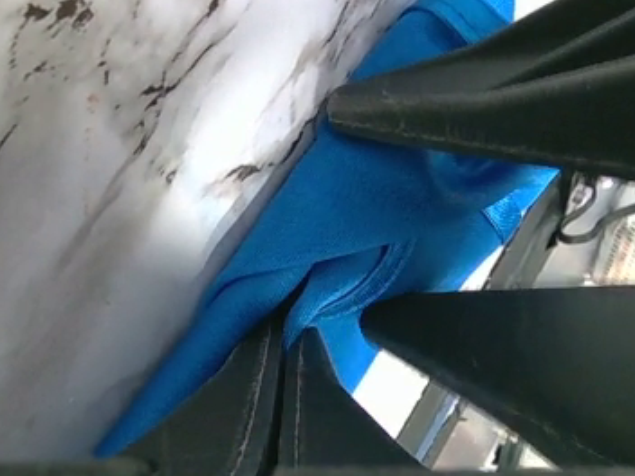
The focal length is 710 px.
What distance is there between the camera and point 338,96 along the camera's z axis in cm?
13.5

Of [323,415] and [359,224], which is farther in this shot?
[359,224]

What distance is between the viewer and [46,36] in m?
0.078

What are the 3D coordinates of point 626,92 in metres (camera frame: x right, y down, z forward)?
(0.038, -0.018, 0.087)

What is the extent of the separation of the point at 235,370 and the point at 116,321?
0.020 metres

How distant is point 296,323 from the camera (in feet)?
0.434

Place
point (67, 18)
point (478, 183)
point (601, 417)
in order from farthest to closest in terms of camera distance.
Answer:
1. point (478, 183)
2. point (601, 417)
3. point (67, 18)

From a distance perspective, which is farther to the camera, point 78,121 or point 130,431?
point 130,431

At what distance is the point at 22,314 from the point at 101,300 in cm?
1.5

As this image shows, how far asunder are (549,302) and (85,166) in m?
0.092

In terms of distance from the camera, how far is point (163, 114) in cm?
10.1

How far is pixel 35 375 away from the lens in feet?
0.327

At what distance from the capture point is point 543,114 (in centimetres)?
9.8

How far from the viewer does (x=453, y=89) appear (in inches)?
4.53

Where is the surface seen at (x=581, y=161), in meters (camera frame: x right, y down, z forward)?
(0.036, -0.010, 0.096)

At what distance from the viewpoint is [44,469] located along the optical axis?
1.33 inches

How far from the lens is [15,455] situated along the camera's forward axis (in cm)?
10.3

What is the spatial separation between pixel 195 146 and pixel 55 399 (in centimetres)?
4.4

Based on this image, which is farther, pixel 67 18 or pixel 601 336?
pixel 601 336

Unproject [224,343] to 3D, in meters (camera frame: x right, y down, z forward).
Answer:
(-0.017, 0.019, 0.126)

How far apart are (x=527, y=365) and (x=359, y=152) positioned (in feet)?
0.165

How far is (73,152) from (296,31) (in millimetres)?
48

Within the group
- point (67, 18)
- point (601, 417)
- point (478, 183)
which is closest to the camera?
point (67, 18)
